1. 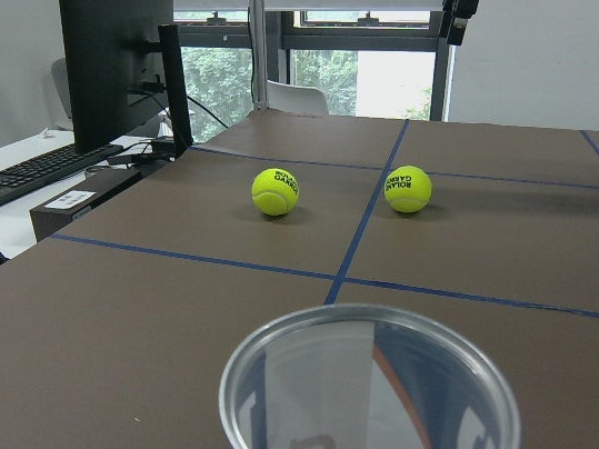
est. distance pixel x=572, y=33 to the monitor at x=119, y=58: 1.84 m
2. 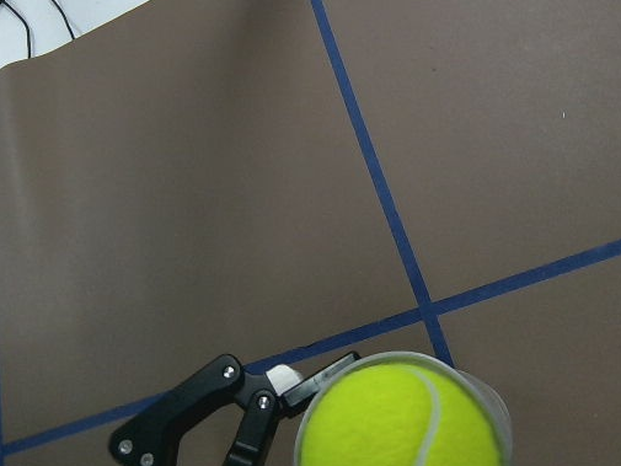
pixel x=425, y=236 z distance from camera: 0.43 m
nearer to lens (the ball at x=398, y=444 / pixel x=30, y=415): the ball at x=398, y=444
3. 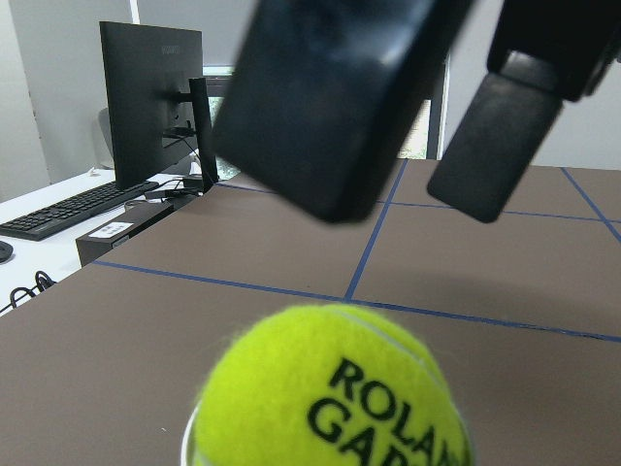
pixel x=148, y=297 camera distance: 0.60 m
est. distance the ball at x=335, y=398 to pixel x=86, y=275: 0.64 m
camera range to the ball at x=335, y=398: 0.11 m
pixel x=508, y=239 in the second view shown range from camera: 0.41 m
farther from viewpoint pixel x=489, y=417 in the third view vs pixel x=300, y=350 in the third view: pixel x=489, y=417 in the third view
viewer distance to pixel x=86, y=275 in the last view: 0.66 m
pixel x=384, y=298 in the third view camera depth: 0.59 m
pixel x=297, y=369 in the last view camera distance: 0.11 m
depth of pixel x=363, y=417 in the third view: 0.11 m
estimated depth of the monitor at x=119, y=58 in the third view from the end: 1.00 m
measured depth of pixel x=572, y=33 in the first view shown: 2.05 m
